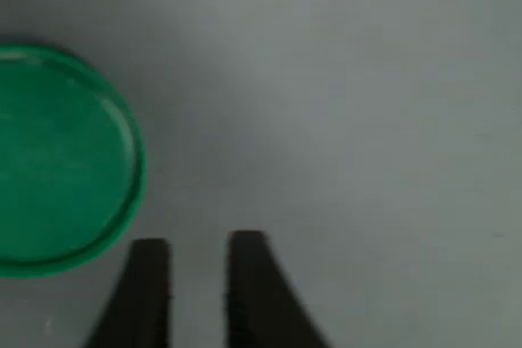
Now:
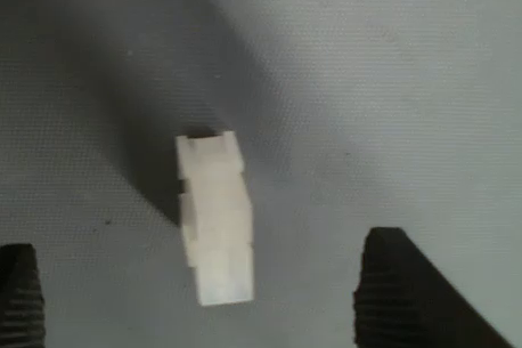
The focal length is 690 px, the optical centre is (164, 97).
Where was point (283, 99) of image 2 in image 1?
out of view
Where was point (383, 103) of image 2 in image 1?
out of view
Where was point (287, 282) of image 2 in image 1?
out of view
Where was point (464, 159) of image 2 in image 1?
out of view
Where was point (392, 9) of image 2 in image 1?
out of view
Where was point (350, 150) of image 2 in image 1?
out of view
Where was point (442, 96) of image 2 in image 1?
out of view
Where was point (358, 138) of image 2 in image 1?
out of view
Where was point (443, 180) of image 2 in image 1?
out of view
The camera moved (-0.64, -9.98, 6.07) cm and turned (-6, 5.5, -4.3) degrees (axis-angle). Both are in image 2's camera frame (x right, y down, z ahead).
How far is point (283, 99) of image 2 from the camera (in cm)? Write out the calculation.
Match in image 1: out of view, so can't triangulate
Estimated depth ≈ 13.6 cm
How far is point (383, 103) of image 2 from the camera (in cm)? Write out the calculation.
Match in image 1: out of view, so can't triangulate
Estimated depth ≈ 13.8 cm
